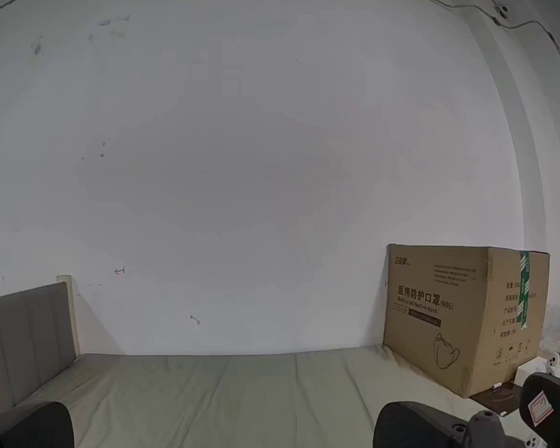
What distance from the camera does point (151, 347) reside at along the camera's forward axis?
1010 mm

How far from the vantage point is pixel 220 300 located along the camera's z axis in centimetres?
110.1

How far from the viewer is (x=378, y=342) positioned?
124.5 cm

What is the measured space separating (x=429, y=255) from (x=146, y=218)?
46.67 inches

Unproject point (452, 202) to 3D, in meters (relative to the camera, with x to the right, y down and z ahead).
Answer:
(1.000, -0.165, 1.394)

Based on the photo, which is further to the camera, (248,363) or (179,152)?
(179,152)

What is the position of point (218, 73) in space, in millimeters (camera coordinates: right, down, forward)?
(-260, -753, 1199)

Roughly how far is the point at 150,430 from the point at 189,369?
16.22 inches

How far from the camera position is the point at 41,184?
3.171 ft

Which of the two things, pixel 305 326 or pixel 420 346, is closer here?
pixel 420 346

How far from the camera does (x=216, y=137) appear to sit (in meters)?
1.166

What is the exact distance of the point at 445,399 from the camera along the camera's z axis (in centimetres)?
66.3

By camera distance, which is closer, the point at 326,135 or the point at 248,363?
the point at 248,363

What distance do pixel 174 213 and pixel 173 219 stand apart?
27 millimetres

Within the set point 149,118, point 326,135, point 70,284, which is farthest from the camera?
point 326,135

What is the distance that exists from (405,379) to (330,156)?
3.255ft

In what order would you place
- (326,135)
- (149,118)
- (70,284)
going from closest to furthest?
(70,284) < (149,118) < (326,135)

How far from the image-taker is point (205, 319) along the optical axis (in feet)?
3.534

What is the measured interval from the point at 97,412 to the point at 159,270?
645 millimetres

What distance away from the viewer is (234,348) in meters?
1.091

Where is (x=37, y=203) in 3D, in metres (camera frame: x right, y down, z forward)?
(-1.146, -0.165, 0.953)

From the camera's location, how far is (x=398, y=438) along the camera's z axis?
0.061 m
